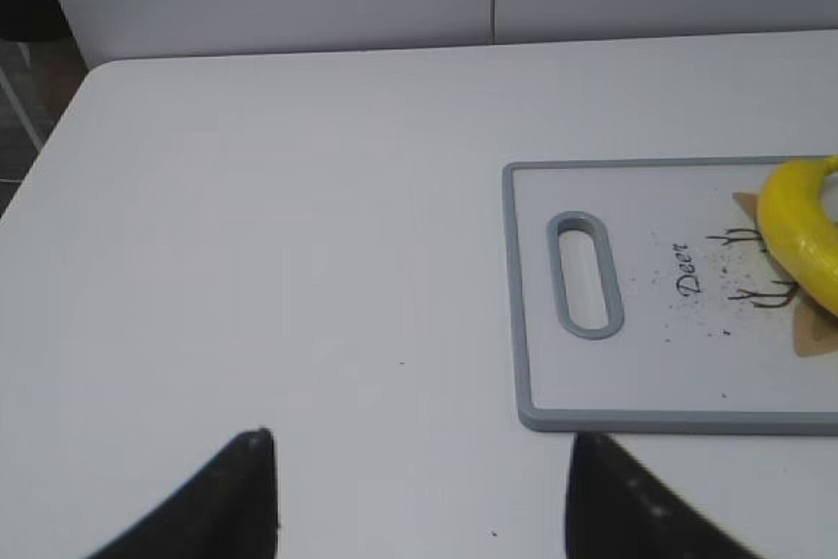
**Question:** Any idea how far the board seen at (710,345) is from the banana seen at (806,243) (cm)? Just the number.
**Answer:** 8.7

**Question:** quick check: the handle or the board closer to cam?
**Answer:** board

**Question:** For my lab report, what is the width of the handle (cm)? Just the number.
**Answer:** 4.0

